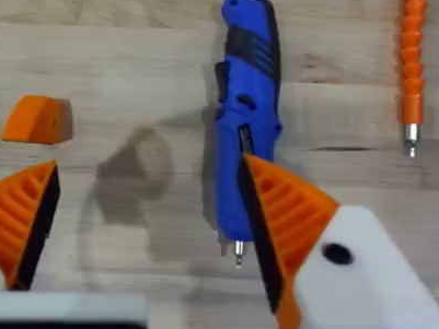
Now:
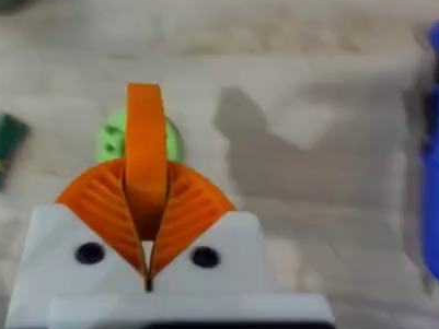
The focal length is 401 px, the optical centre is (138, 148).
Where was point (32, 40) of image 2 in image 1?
out of view
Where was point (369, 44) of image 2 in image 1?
[172, 18]
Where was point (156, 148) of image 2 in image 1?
moved
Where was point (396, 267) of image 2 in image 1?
[201, 234]
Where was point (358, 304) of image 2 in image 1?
[169, 275]
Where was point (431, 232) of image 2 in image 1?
[224, 193]
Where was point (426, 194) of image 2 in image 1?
[220, 157]
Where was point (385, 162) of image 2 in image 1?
[189, 132]
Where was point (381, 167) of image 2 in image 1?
[185, 137]
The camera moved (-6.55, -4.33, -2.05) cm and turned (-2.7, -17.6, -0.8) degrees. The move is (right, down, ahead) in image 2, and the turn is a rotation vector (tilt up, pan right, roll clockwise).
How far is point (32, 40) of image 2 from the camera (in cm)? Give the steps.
Same point in image 1: out of view, so can't triangulate
Estimated depth ≈ 47.6 cm
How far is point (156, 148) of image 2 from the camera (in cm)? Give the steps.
Same point in image 1: it moved, so can't triangulate
Estimated depth ≈ 15.3 cm
